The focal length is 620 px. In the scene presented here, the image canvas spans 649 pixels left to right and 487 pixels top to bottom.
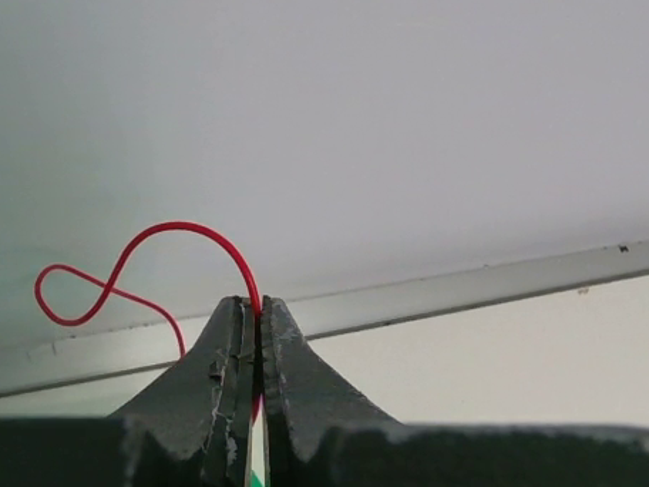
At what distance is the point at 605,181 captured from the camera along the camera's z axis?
34.8 centimetres

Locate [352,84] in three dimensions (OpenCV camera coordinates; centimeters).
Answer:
(0.8, -5.3, 20.7)

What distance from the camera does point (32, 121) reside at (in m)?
0.172

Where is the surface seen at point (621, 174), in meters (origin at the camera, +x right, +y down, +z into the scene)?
(0.159, -0.038, 0.348)

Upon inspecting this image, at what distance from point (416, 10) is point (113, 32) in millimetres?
91

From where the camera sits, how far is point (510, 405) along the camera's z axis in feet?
1.154

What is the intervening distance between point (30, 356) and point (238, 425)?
0.245 meters

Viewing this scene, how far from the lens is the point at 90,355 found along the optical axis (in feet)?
0.958

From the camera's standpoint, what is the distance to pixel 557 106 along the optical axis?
0.264 meters

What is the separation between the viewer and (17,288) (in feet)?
0.787

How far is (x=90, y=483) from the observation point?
0.097 ft

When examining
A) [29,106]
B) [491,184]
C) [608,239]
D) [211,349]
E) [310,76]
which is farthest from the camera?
[608,239]

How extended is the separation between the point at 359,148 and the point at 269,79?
0.195 ft

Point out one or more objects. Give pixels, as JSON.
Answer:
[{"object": "thin red cable", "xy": [181, 227]}]

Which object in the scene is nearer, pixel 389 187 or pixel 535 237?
pixel 389 187

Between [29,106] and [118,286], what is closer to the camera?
[29,106]

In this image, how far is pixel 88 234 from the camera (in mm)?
227

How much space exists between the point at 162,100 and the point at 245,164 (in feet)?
0.156
